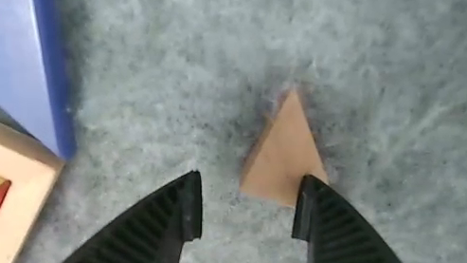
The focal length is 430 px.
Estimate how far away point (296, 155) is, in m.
0.118
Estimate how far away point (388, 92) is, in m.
0.114
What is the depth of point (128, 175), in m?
0.127
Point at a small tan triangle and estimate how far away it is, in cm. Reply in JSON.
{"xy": [283, 156], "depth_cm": 11.8}
